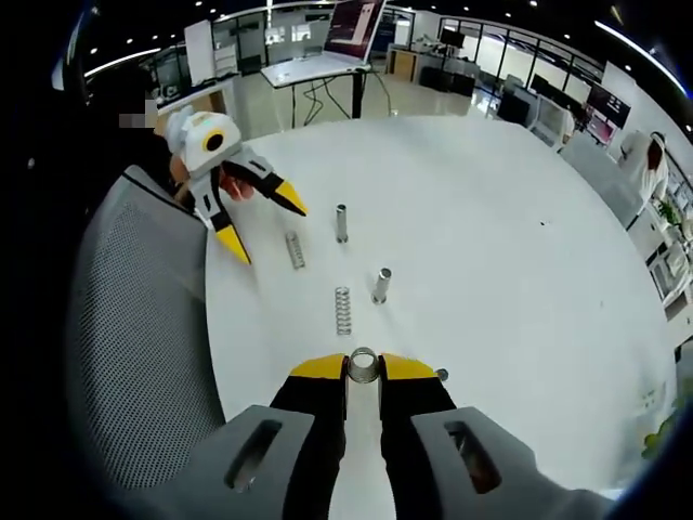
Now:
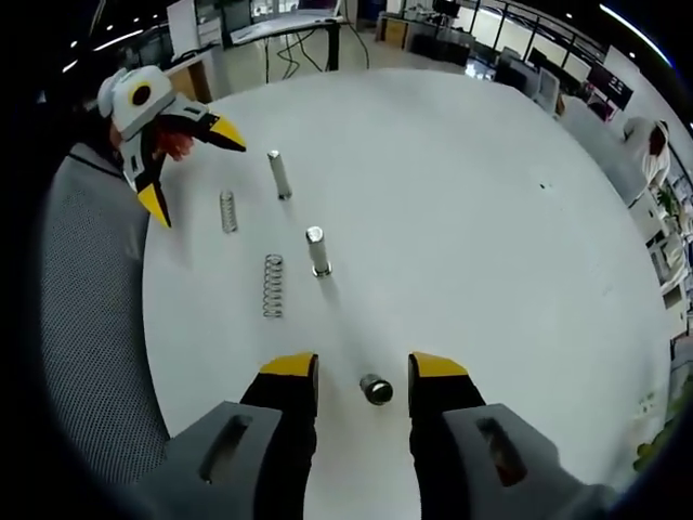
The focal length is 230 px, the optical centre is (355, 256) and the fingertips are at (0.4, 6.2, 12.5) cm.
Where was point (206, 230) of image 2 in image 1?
[274, 263]
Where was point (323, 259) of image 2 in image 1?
[384, 291]
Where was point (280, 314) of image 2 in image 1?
[350, 331]
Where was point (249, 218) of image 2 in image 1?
[313, 256]
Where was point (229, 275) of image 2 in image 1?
[302, 303]
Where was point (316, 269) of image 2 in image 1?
[375, 298]
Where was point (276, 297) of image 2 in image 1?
[347, 319]
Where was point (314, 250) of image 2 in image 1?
[380, 285]
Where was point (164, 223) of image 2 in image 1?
[244, 260]
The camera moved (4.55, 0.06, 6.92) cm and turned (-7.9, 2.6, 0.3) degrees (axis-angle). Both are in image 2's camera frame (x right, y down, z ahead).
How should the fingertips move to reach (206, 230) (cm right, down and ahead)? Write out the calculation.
Match in image 1: (274, 263)
Lens distortion: too large to triangulate
Depth ≈ 21.5 cm
Right of the camera ≈ -16.5 cm
Down from the camera ≈ -2.9 cm
From the fingertips = (right, down, depth) - fingertips = (-16.5, -2.9, 21.5) - (0.4, 6.2, 12.5) = (-16.9, -9.1, 9.0) cm
Between the fingers? no
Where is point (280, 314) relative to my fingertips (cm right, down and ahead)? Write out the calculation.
Match in image 1: (350, 331)
Lens distortion: too large to triangulate
Depth ≈ 18.0 cm
Right of the camera ≈ -6.3 cm
Down from the camera ≈ 4.9 cm
From the fingertips = (right, down, depth) - fingertips = (-6.3, 4.9, 18.0) - (0.4, 6.2, 12.5) = (-6.7, -1.3, 5.5) cm
Between the fingers? no
